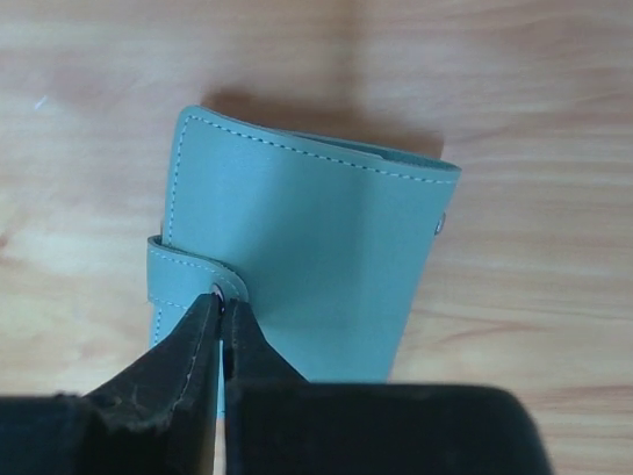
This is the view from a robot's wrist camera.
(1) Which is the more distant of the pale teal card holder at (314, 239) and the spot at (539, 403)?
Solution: The spot at (539, 403) is further away.
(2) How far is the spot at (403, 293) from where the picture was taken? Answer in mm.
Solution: It's 152 millimeters away.
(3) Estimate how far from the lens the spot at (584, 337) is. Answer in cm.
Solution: Looks like 17.3 centimeters.
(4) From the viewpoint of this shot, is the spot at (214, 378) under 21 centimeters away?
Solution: yes
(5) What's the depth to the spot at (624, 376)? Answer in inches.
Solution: 7.0 inches or so.
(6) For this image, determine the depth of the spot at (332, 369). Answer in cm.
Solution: About 16.0 centimeters from the camera.
